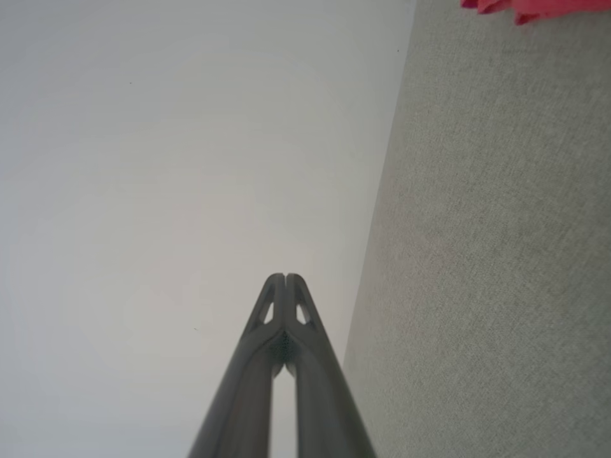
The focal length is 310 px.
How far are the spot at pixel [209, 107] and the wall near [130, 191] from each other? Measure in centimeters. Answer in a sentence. The spot at pixel [209, 107] and the wall near [130, 191] sit about 20.2 centimeters from each other.
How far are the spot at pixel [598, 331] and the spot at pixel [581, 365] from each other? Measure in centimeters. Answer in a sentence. The spot at pixel [598, 331] and the spot at pixel [581, 365] sit about 1.7 centimeters from each other.
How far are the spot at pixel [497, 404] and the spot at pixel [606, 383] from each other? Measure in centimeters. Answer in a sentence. The spot at pixel [497, 404] and the spot at pixel [606, 383] sit about 6.7 centimeters from each other.
